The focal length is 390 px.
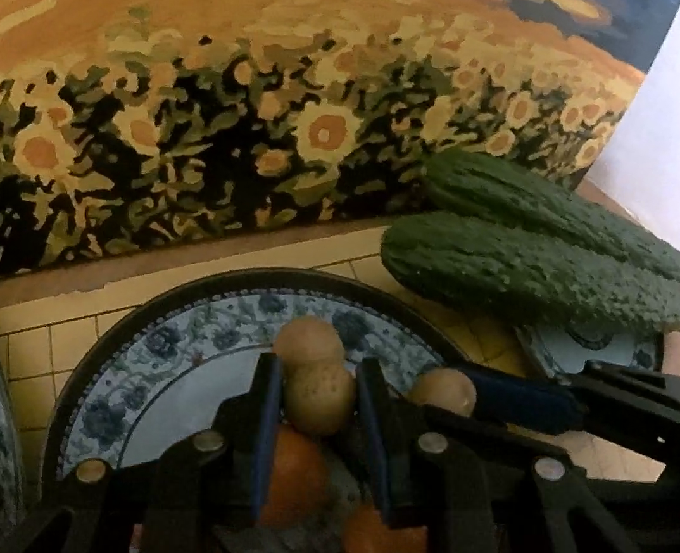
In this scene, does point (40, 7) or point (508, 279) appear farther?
point (508, 279)

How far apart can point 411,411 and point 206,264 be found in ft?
0.377

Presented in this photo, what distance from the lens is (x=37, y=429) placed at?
11.2cm

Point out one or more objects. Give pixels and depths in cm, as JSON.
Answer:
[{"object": "sunflower painting", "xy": [237, 90], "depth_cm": 11.9}, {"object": "brown fruit", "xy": [319, 397], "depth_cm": 10.9}]

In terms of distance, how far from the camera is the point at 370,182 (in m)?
0.181

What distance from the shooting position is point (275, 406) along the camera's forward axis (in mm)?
98

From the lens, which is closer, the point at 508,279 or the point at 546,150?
the point at 508,279

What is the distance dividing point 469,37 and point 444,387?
0.133m

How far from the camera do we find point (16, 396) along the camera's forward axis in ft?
0.376

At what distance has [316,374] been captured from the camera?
0.114m

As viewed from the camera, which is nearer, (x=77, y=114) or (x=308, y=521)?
(x=77, y=114)

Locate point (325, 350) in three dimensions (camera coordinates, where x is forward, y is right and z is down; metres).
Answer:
(0.128, -0.005, 0.025)

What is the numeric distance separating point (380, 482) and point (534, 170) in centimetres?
21.6

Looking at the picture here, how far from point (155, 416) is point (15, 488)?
0.220ft

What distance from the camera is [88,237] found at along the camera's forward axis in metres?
0.144

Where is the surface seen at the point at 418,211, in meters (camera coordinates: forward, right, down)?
(0.214, 0.044, -0.037)

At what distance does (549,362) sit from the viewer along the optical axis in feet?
0.577

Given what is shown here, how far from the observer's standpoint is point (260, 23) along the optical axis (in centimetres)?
10.1
